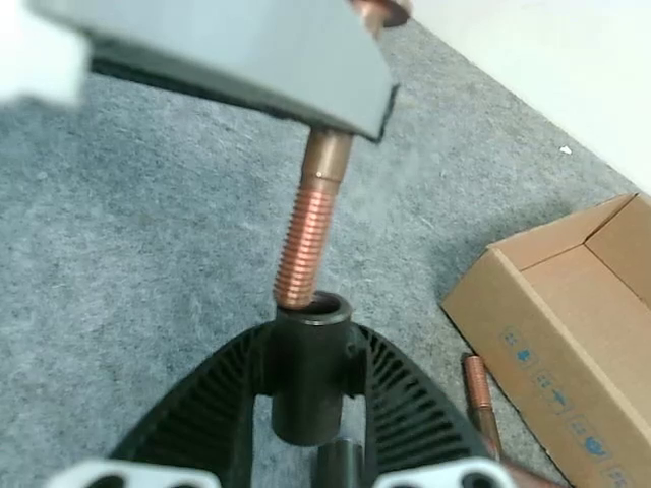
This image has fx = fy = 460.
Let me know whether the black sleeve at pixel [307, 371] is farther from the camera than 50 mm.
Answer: Yep.
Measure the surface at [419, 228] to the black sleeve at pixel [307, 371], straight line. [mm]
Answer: Around 197 mm.
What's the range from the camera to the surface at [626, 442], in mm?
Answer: Around 179 mm.
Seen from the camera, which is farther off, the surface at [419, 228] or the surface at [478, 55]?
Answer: The surface at [478, 55].
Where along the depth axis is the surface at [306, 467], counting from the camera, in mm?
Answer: Around 181 mm.
